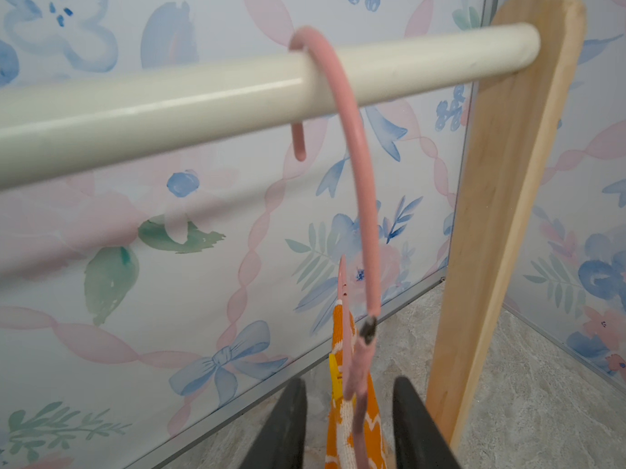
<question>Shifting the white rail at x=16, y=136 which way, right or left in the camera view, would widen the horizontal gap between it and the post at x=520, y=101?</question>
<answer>left</answer>
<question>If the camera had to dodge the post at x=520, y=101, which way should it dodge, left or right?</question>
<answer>left</answer>
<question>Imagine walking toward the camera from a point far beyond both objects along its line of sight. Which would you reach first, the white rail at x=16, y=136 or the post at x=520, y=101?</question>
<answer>the post</answer>
